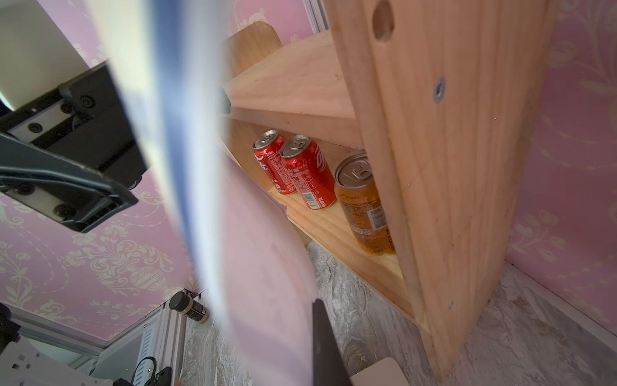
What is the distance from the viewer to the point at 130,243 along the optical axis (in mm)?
597

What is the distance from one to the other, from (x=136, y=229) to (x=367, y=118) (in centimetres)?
71.4

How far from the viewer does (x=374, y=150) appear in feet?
0.307

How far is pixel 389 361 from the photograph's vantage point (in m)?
0.372

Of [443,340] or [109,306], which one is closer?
[443,340]

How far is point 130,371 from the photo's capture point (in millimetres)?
590

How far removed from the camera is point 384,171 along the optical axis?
97 mm

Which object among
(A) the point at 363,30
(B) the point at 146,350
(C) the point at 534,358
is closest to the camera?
(A) the point at 363,30

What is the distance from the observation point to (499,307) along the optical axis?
1.200 ft

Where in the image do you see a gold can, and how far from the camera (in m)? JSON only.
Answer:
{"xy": [363, 203], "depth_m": 0.218}

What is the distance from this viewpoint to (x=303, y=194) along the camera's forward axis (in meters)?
0.360

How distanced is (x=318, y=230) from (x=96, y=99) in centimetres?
29.1

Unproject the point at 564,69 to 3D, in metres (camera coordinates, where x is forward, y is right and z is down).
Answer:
(0.209, 0.249, -0.109)

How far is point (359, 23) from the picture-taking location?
6.3 centimetres

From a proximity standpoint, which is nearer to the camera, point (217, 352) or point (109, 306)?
point (217, 352)

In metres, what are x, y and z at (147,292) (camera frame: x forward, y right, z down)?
(0.682, -0.510, 0.304)

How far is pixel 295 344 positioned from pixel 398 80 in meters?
0.091

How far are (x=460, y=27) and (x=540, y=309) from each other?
465 millimetres
